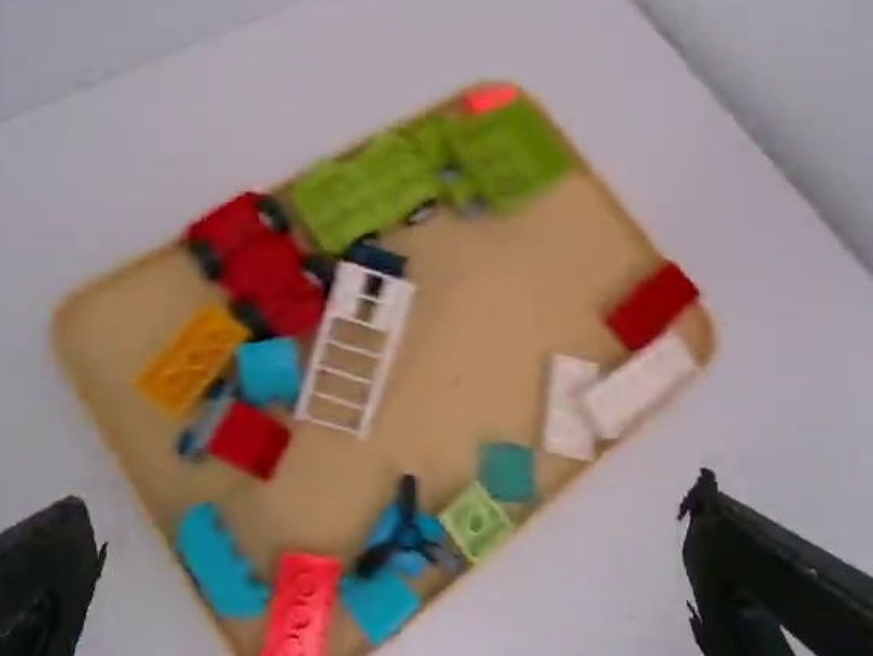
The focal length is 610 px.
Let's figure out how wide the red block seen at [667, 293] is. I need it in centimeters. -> 3.2 centimeters
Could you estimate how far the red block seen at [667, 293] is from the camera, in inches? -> 16.6 inches
